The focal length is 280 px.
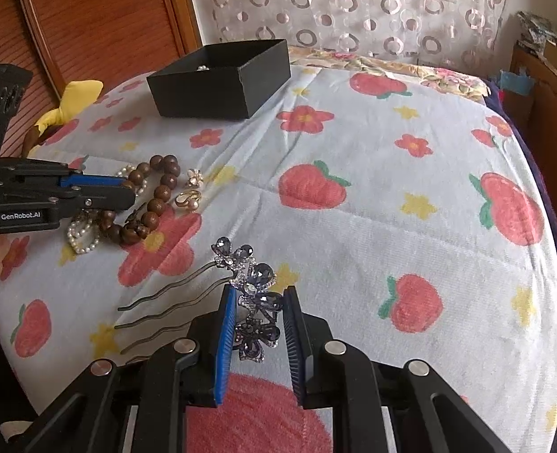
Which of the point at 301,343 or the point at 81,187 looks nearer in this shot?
the point at 301,343

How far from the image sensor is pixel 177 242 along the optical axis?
0.561 feet

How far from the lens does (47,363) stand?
0.115 metres

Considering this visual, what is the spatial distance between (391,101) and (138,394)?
33.5 cm

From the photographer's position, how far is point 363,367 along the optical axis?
0.225 feet

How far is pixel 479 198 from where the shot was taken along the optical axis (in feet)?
0.565

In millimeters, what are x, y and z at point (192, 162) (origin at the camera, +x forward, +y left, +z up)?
(226, 74, 56)

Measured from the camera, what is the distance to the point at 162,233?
177mm

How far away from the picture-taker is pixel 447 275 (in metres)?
0.138

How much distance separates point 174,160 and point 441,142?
242mm

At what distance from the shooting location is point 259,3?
1570mm

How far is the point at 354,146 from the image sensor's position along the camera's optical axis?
0.723 ft

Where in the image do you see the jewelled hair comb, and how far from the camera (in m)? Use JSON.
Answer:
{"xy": [254, 305], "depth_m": 0.126}

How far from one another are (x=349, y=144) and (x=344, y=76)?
17.3 centimetres

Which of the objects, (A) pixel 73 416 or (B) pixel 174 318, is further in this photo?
(B) pixel 174 318

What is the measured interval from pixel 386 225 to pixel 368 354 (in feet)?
0.269

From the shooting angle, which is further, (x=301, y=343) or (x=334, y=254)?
(x=334, y=254)

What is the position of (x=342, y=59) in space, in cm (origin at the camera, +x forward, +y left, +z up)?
(110.8, -31.5, 78.8)
